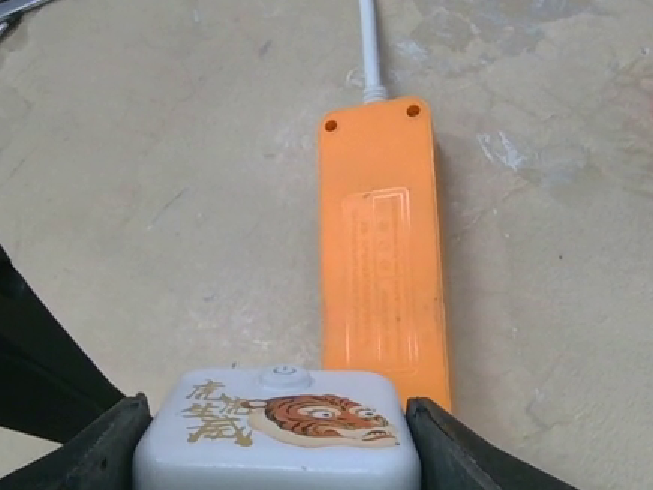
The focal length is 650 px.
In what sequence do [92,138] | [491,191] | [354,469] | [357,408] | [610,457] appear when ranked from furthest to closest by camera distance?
1. [92,138]
2. [491,191]
3. [610,457]
4. [357,408]
5. [354,469]

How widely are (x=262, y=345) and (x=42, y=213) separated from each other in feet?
0.524

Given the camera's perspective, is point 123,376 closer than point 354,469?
No

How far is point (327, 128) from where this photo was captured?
29.3 cm

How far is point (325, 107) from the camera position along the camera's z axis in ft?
1.084

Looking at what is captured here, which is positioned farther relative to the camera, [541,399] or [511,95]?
[511,95]

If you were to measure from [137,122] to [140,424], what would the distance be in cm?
27.0

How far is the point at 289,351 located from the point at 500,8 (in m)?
0.190

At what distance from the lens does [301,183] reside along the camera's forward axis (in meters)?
0.321

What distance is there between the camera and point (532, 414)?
0.849 feet

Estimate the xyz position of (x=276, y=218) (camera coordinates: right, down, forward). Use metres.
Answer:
(-0.025, -0.013, 0.319)

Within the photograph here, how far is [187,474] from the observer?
0.115 m

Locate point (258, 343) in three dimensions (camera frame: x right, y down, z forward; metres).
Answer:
(-0.032, 0.046, 0.301)

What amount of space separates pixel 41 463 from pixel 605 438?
21.9 centimetres

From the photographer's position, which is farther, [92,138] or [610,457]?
[92,138]

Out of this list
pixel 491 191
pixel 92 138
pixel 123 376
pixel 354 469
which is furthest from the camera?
pixel 92 138

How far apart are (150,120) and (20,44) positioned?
0.125m

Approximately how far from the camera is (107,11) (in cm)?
39.5

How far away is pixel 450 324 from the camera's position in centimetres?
27.9

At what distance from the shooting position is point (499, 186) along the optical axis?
293 millimetres

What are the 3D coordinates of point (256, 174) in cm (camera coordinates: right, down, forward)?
(-3.6, -3.5, 33.0)

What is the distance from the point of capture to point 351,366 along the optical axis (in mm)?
254

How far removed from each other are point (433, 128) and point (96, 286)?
18.9 centimetres
